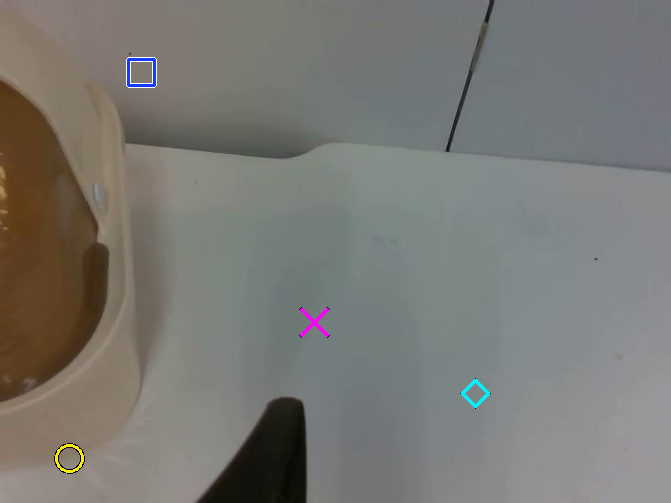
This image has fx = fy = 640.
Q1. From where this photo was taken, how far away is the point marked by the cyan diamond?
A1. 0.484 m

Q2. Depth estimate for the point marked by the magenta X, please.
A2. 0.512 m

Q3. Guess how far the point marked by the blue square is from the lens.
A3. 0.563 m

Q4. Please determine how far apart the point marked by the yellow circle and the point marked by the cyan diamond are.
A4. 0.293 m

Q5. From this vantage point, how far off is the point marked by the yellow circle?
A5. 0.441 m

